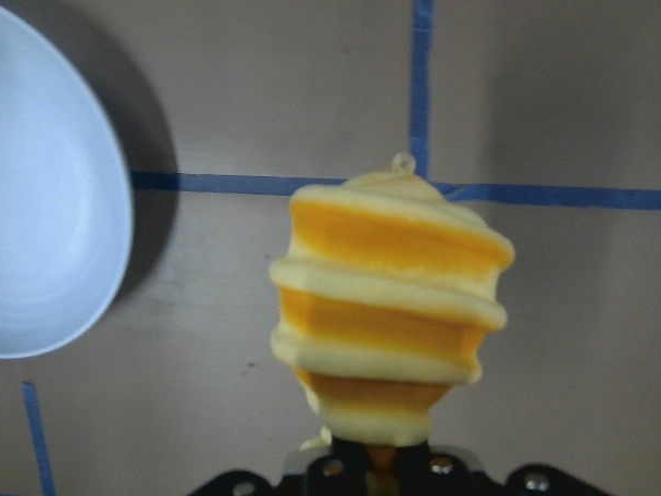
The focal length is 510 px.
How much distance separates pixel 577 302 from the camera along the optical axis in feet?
0.867

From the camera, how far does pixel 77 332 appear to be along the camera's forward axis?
0.904 feet

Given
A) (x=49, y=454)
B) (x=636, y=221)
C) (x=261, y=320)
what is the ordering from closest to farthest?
(x=636, y=221)
(x=261, y=320)
(x=49, y=454)

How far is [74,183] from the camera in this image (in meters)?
0.279

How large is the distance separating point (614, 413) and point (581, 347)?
4.6cm

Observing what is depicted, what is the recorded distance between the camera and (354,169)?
260mm

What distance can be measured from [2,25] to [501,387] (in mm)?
321

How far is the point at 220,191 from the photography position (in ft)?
0.897

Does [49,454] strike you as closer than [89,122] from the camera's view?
No

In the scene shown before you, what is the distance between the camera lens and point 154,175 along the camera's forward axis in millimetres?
276

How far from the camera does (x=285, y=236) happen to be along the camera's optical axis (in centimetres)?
27.6

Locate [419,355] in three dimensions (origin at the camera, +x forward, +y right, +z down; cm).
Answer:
(13.0, 2.3, 2.8)

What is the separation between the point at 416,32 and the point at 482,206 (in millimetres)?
90

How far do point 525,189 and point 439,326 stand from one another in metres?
0.146

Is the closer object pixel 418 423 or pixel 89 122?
pixel 418 423

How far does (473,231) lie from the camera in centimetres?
13.4

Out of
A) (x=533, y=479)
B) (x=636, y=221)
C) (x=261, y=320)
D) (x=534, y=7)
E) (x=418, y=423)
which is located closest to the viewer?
(x=533, y=479)

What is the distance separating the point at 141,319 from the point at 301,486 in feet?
0.735

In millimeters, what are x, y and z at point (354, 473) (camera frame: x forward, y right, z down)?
(113, 5, 50)

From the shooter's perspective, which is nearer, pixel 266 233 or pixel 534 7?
pixel 534 7

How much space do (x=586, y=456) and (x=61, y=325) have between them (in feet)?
1.015

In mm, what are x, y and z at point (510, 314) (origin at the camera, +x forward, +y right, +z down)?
(271, 97, 36)

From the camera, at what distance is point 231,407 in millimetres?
313
